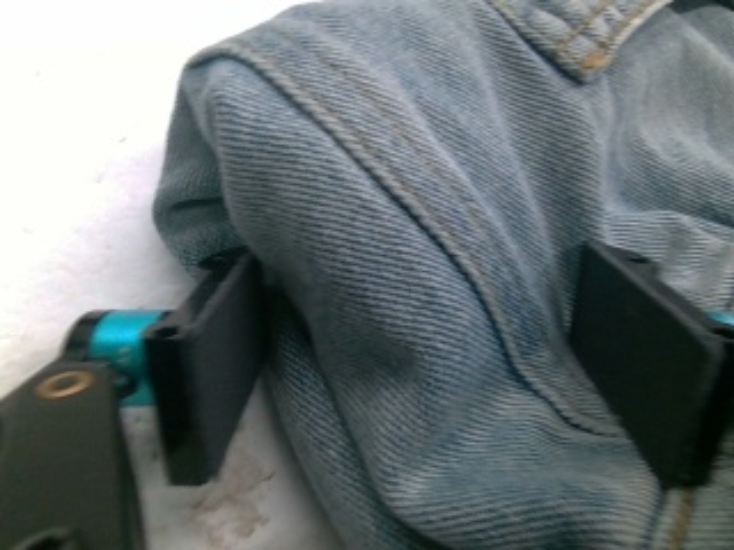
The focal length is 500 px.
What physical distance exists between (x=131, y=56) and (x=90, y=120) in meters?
0.03

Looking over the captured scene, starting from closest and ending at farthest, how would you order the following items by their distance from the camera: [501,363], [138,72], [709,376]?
[709,376], [501,363], [138,72]

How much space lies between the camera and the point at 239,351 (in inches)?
3.00

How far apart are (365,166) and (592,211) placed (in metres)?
0.05

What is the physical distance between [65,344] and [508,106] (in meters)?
0.08

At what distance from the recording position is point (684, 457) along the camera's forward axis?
2.63 inches

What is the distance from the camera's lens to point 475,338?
78 millimetres

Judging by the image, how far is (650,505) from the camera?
0.07 m

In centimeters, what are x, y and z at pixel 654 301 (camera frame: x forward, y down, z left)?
(7.4, 0.4, -4.3)

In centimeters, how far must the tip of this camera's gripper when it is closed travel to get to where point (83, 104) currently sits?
9.7

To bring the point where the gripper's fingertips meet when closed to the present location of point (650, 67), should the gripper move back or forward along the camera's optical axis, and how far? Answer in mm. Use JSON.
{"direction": "forward", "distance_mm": 27}

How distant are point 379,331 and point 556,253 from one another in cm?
4.3

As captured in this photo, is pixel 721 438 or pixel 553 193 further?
pixel 553 193

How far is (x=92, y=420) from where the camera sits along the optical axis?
5.5 centimetres

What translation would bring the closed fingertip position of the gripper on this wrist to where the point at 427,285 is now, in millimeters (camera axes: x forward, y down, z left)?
(-41, -6, 3)

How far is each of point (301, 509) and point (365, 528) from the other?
0.02m

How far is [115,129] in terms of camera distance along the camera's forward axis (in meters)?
0.12

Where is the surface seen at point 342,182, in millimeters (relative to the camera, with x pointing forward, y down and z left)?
(69, -13, 3)

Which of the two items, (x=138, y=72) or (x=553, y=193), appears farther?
(x=138, y=72)

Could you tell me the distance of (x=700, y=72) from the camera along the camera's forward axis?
0.15 metres

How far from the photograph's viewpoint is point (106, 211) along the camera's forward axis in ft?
0.37

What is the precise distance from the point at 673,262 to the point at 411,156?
7.3 cm

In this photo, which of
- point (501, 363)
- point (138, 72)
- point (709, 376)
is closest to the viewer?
point (709, 376)

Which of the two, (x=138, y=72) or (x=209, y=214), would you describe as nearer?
(x=209, y=214)

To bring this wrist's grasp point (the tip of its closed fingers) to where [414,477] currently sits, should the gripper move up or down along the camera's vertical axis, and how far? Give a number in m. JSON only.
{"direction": "down", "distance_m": 0.023}

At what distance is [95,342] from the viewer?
0.07m

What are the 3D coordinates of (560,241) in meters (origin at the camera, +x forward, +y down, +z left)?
(0.095, -0.006, -0.037)
